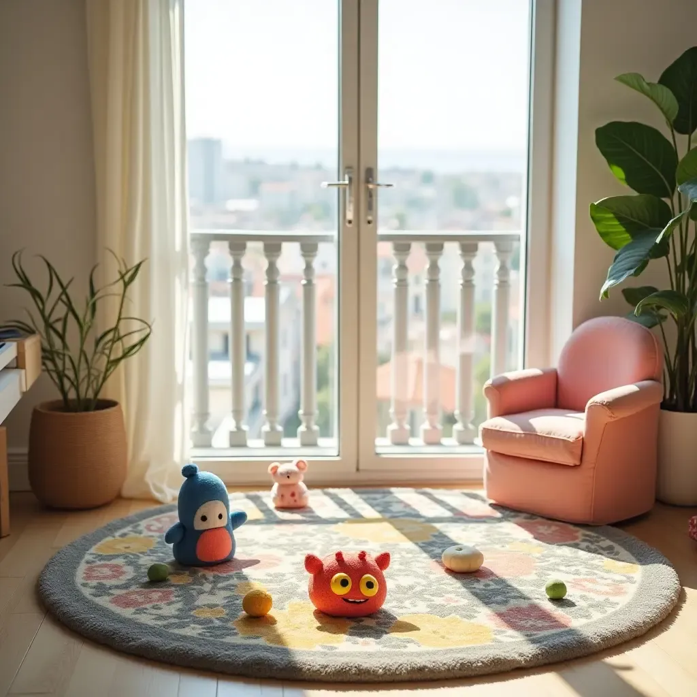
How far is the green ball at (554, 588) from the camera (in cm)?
279.3
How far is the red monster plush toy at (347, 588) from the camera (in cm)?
265.6
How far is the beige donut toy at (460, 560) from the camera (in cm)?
302.9
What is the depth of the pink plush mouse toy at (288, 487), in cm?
376.4
